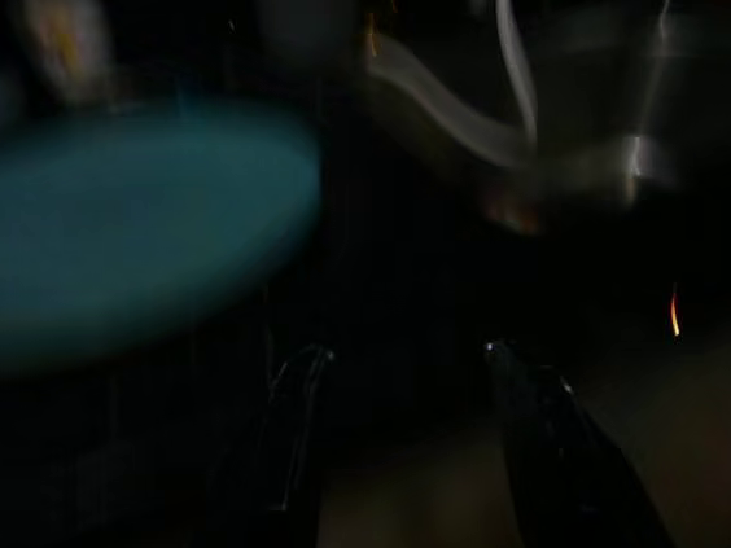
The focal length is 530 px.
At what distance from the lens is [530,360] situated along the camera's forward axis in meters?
0.097

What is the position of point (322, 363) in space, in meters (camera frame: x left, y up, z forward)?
(0.008, -0.017, 0.100)

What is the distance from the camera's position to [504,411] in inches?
3.92

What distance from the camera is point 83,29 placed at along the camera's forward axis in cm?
45.9

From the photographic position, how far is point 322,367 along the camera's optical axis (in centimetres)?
9.9

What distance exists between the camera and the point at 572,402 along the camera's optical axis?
8.6cm

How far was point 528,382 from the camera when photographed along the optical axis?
0.090 meters

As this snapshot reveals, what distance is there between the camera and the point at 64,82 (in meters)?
0.460

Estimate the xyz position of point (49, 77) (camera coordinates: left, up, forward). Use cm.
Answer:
(28.1, 17.6, 46.9)

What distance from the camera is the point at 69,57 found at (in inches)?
18.30

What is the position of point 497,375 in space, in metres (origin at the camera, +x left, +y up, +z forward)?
(-0.027, -0.020, 0.107)

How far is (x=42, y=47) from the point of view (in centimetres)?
45.9
